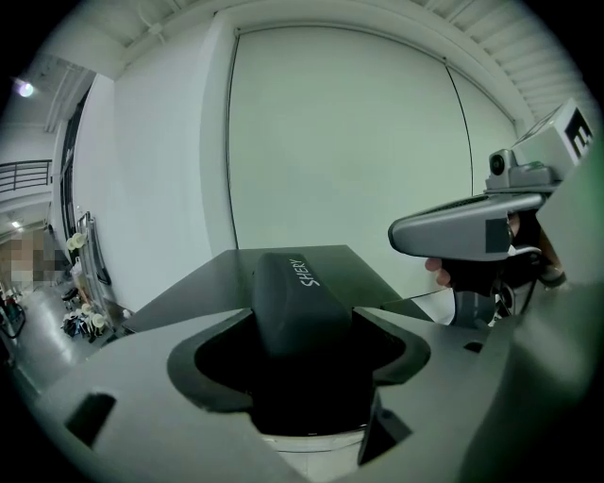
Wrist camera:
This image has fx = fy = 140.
(1) Please determine how far apart pixel column 194, row 208 and the black case @ column 296, row 303 are. No need to be exact.
Solution: Roughly 68 centimetres.
(2) What's the additional depth of pixel column 225, row 182 compared with the black case @ column 296, row 303? No need to be exact.
Solution: Roughly 60 centimetres.
(3) closer one? pixel column 296, row 340 / pixel column 246, row 256
Solution: Pixel column 296, row 340.
(4) the camera and pixel column 344, row 208 less than 60 centimetres apart?
Solution: No.
(5) Find out if pixel column 194, row 208 is farther than 40 centimetres from the camera
Solution: Yes.
(6) What's the camera's distance to pixel column 272, row 151? No need to be exact.
Solution: Roughly 69 centimetres.
(7) How far is pixel column 200, row 183 from where the picture was taken? No need to be exact.
Solution: Roughly 51 centimetres.
